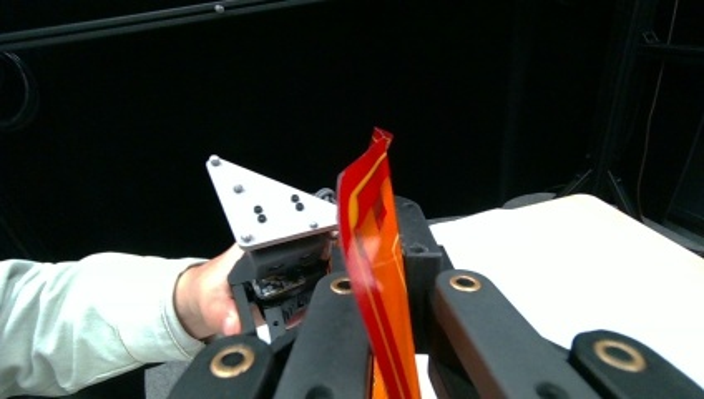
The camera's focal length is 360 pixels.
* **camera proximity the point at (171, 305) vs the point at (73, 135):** The point at (171, 305).
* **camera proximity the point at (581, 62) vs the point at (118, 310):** The point at (118, 310).
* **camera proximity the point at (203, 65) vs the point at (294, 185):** The point at (203, 65).
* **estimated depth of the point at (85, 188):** 1.09m.
